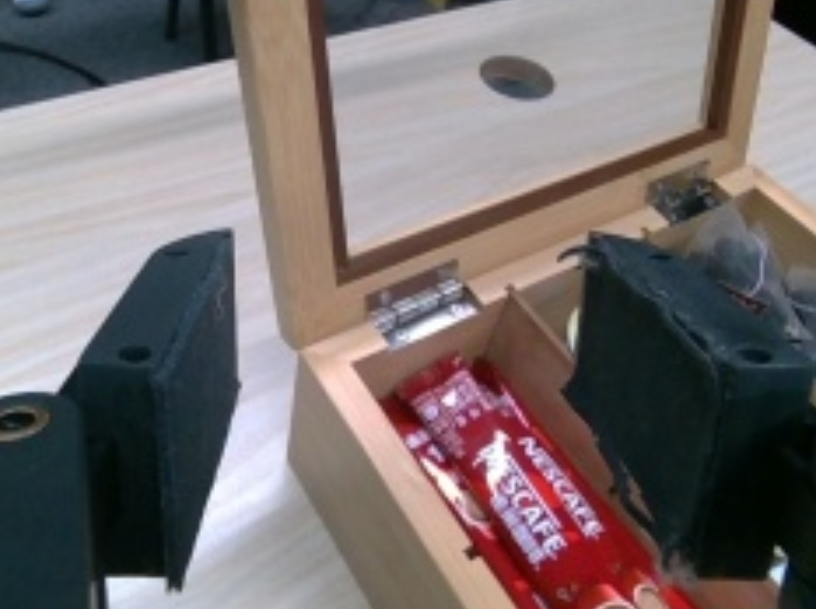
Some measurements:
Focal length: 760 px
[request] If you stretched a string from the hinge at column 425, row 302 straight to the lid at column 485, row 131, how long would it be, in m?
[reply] approx 0.063 m
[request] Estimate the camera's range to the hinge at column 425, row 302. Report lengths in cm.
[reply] Close to 26.2 cm.
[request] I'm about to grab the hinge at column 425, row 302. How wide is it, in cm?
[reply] Maybe 1.9 cm.
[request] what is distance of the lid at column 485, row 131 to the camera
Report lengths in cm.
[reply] Close to 26.2 cm.
